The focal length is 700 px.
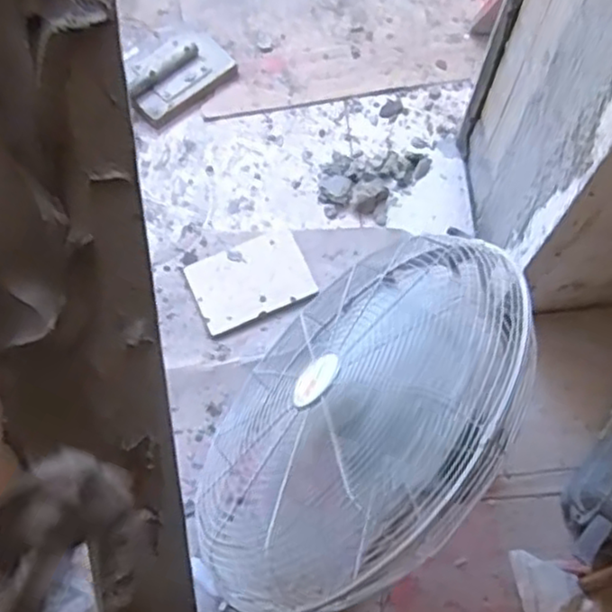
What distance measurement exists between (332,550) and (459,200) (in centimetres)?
61.8

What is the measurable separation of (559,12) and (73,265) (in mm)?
633

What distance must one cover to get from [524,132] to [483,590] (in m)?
0.647

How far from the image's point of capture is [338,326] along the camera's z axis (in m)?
1.013

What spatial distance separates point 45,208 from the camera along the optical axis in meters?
0.547

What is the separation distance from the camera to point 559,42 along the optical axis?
81.3cm

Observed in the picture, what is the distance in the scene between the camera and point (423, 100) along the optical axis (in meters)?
1.262

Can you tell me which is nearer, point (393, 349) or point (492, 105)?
point (393, 349)

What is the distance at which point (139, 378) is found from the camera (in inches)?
22.97

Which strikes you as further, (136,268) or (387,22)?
(387,22)

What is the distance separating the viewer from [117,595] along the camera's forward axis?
0.583 metres

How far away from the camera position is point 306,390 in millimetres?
787

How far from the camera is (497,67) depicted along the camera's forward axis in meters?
1.040

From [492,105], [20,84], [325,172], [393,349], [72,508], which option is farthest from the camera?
[325,172]

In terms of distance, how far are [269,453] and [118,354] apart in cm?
51.1

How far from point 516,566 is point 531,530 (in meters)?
0.073

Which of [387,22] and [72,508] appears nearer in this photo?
[72,508]

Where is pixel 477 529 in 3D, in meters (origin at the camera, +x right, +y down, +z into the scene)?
(0.248, 0.322, 1.009)

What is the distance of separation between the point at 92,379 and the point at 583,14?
2.049ft

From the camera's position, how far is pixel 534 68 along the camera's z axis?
0.931 m

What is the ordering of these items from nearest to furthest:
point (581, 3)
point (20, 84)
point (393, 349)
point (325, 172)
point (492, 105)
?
point (20, 84) → point (581, 3) → point (393, 349) → point (492, 105) → point (325, 172)

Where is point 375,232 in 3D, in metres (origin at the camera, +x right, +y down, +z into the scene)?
(0.117, -0.123, 1.162)

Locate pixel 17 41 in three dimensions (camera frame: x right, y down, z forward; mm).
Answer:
(-217, -199, 527)
